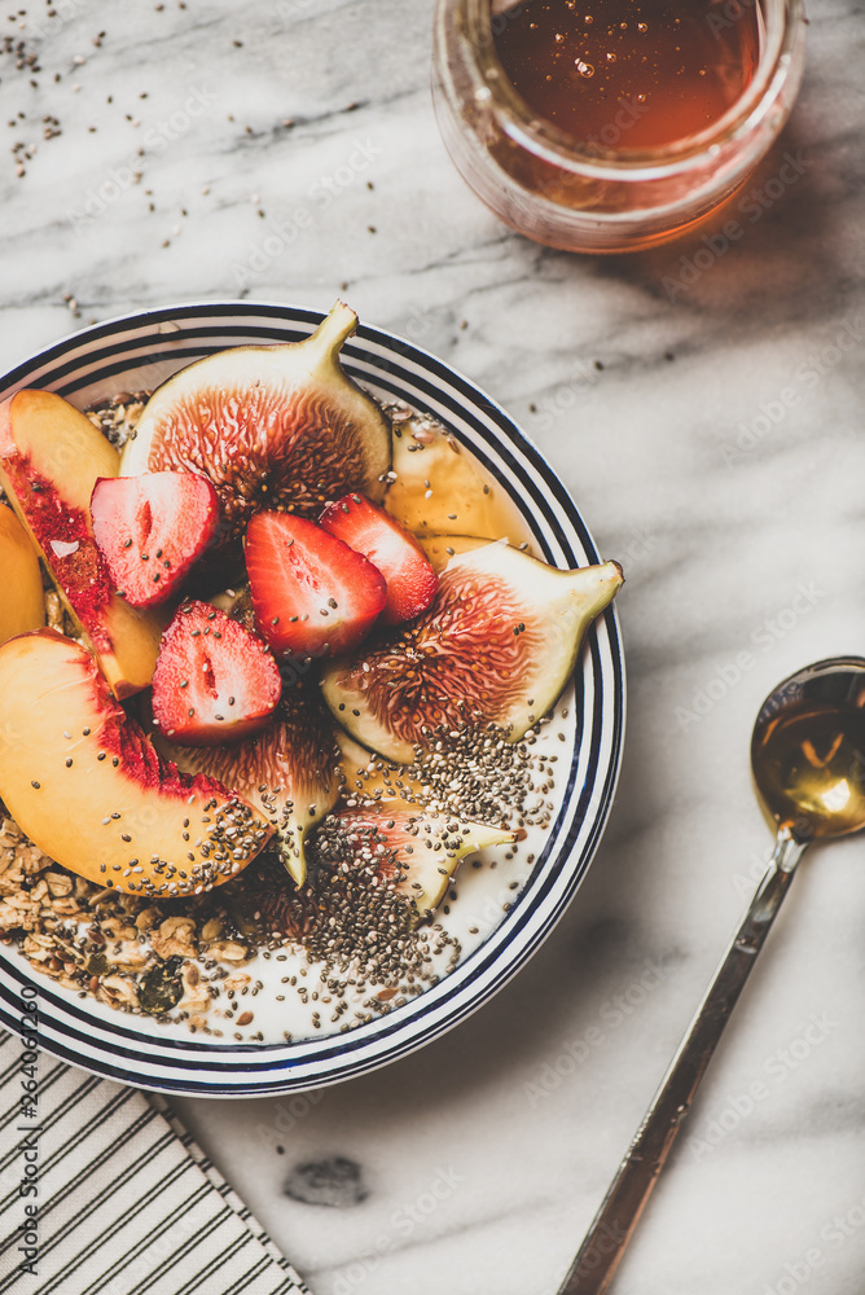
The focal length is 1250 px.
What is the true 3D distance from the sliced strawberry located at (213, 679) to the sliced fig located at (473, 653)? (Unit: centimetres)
It's about 5.1 centimetres.

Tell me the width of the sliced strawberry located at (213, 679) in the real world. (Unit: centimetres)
About 2.6 centimetres across.

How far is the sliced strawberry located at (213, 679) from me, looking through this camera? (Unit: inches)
Estimated at 9.2 inches.

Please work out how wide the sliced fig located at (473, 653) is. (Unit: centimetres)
It measures about 3.4 centimetres.

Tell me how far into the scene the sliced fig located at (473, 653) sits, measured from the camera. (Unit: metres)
Close to 0.247 metres.

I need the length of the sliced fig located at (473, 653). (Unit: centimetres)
Maybe 6.2 centimetres.

